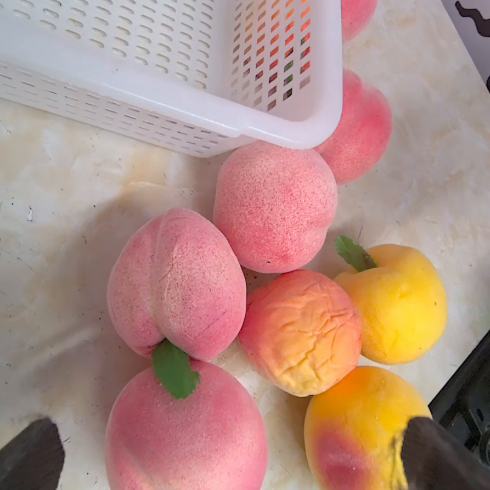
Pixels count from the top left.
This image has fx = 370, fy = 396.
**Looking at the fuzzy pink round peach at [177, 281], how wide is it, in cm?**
7.0 cm.

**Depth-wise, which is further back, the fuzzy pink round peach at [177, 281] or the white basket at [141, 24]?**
The white basket.

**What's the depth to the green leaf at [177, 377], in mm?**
159 mm.

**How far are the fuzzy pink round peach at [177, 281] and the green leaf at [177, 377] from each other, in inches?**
1.6 in.

